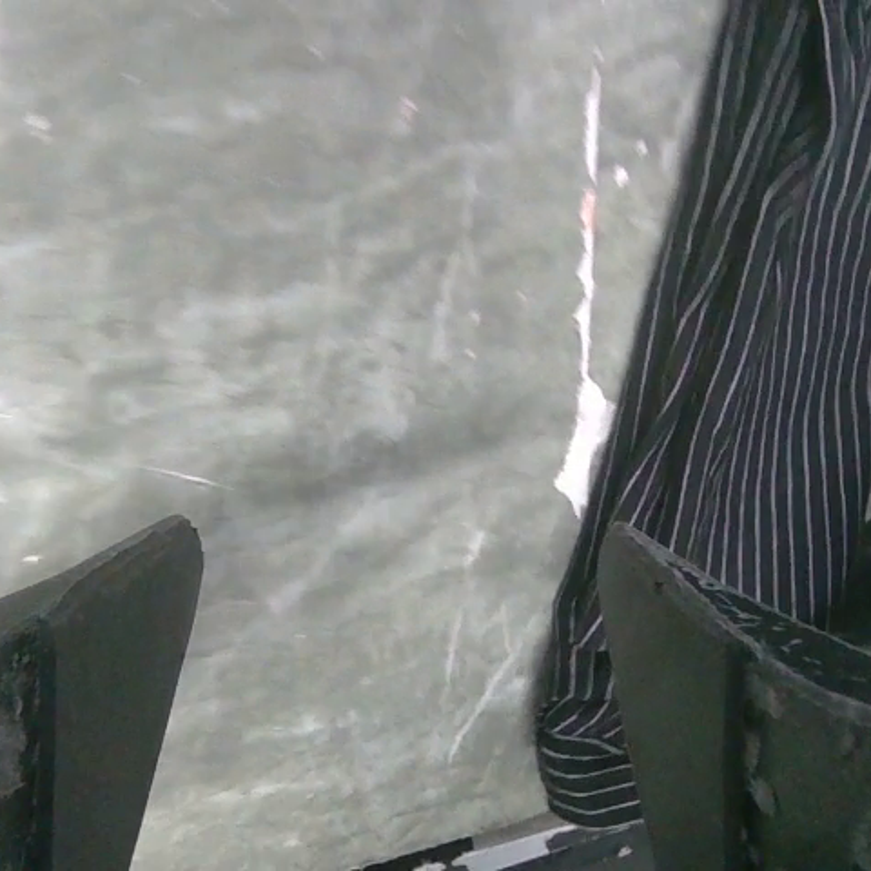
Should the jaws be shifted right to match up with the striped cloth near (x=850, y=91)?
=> yes
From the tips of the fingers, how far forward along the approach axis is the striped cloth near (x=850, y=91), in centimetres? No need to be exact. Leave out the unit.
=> 13
